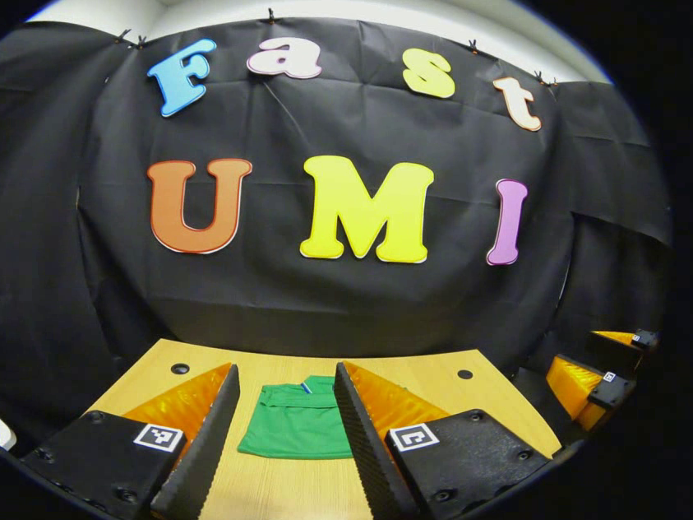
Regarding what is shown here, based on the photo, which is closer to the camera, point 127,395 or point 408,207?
point 127,395

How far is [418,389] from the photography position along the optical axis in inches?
24.48

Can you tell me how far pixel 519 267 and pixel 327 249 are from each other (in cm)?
65.6

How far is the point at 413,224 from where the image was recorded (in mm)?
704

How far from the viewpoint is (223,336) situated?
69.6cm

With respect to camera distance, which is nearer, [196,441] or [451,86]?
[196,441]

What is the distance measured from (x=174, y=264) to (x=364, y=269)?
0.533m

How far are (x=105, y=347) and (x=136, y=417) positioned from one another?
0.915 m

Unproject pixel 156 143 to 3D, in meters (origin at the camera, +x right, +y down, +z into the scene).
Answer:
(-0.542, -0.406, 0.557)

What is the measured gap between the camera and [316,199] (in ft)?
2.185

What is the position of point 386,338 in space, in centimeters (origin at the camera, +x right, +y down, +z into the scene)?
(13.1, 26.9, 76.7)

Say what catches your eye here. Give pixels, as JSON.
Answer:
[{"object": "wooden table", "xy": [295, 485]}]

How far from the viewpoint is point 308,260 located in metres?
0.683

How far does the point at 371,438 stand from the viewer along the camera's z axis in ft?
0.239

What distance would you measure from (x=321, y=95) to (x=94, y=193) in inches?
29.48

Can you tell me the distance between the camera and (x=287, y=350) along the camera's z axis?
732 mm

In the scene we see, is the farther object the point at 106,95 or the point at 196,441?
the point at 106,95

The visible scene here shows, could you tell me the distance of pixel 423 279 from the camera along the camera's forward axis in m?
0.732
